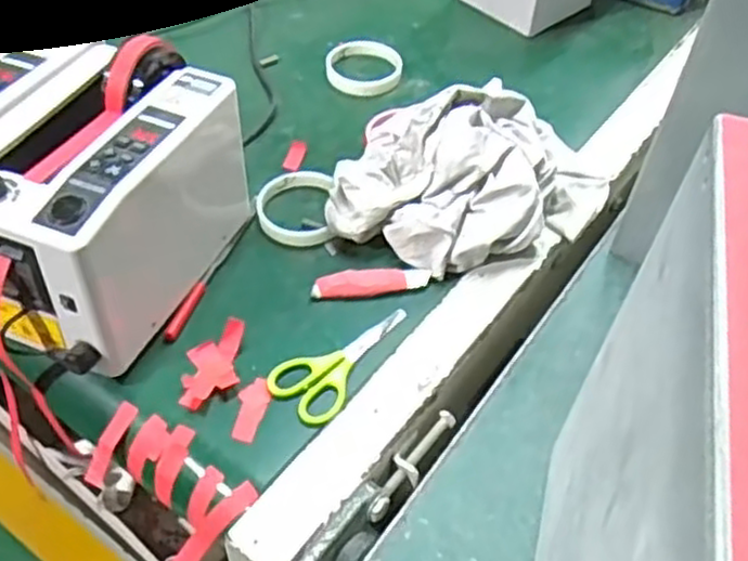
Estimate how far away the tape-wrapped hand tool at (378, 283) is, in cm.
67.8
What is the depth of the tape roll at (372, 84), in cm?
89.3
